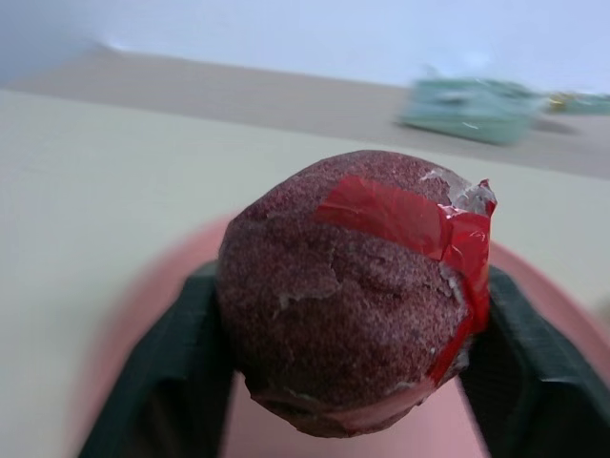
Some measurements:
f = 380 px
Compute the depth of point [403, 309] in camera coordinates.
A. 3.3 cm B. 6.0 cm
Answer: B.
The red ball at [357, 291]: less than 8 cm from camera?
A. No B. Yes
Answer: B.
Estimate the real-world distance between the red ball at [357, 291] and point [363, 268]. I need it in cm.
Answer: 0.4 cm
